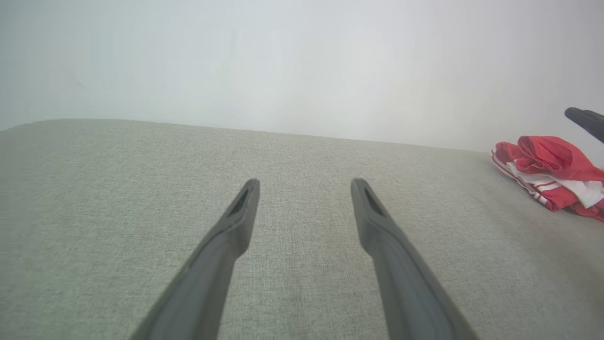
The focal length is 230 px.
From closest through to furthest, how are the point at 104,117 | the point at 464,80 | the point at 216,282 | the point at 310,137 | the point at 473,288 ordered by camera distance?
the point at 216,282 → the point at 473,288 → the point at 310,137 → the point at 104,117 → the point at 464,80

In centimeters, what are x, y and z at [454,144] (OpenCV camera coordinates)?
(47.9, -11.1, 70.9)

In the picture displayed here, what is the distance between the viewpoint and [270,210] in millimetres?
237

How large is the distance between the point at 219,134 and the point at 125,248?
0.792 feet

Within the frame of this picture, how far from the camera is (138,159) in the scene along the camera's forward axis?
280 mm

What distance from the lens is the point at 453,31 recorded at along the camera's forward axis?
53.1 centimetres

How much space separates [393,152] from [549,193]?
256 millimetres

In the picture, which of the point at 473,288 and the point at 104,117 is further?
the point at 104,117

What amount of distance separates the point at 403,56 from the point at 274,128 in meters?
0.364

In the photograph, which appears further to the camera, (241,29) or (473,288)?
(241,29)

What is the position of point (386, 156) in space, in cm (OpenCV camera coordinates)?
(15.0, -4.2, 40.9)

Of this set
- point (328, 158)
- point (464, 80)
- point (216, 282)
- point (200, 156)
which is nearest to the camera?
point (216, 282)

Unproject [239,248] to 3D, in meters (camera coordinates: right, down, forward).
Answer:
(-0.023, 0.025, 0.082)

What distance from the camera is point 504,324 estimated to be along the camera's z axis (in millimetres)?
185

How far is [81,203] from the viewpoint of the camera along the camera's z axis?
8.25 inches

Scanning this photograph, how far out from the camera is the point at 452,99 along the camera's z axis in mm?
628

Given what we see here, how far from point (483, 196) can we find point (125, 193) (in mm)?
471

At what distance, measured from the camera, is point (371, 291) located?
0.187 m

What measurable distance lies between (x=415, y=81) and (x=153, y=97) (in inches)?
25.34

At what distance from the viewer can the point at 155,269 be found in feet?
0.562

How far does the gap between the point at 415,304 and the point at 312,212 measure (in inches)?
7.39

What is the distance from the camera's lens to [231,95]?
53.6cm

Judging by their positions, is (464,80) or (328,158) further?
(464,80)
